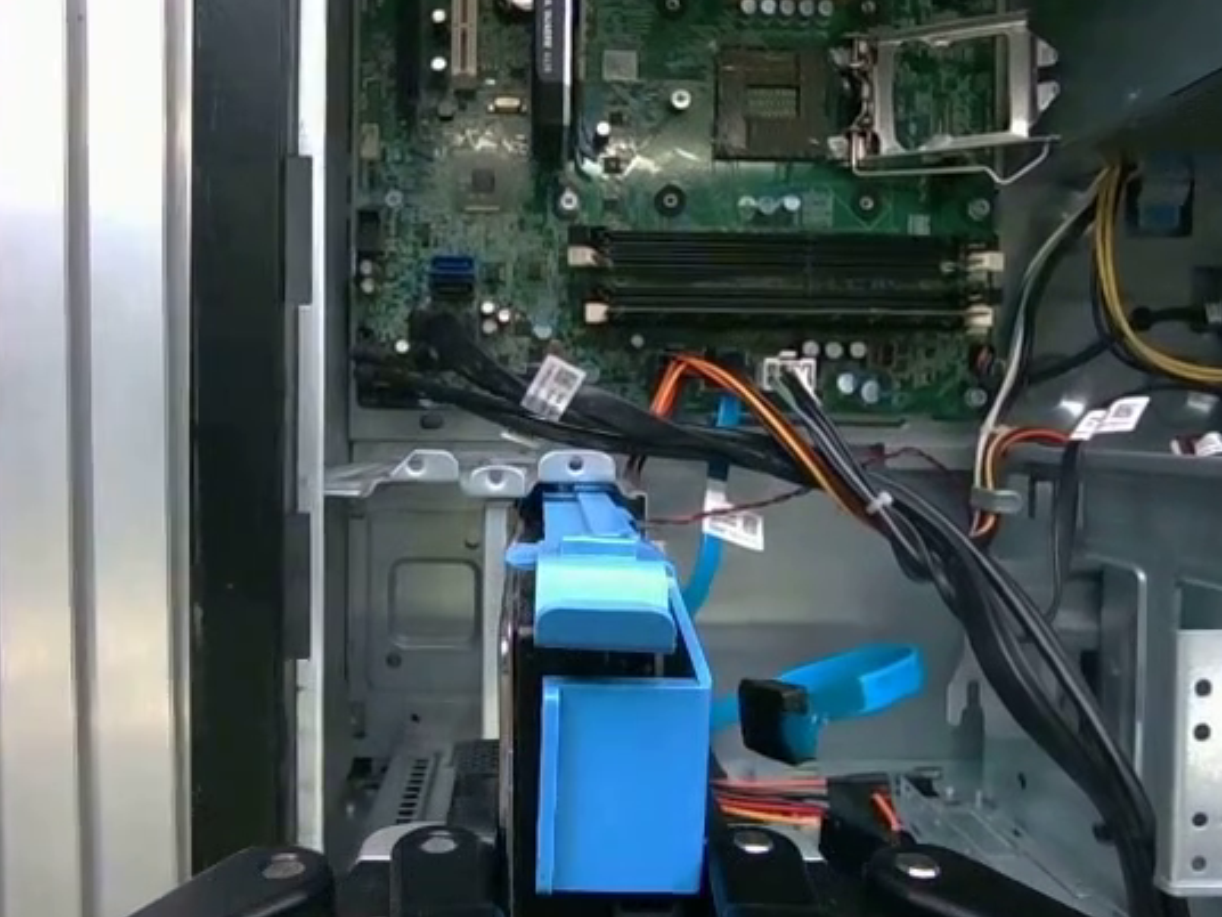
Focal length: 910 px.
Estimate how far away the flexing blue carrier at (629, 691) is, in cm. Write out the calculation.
Real span ≈ 2.1 cm
Edges: (541, 699), (709, 685)
Apparent span = √((709 - 541)² + (699 - 685)²) = 169 px
Depth = focal length · real span / apparent span = 910 · 2.1 / 169 = 11.3 cm
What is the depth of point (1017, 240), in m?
0.352
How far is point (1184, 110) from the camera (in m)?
0.273
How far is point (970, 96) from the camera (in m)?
0.341
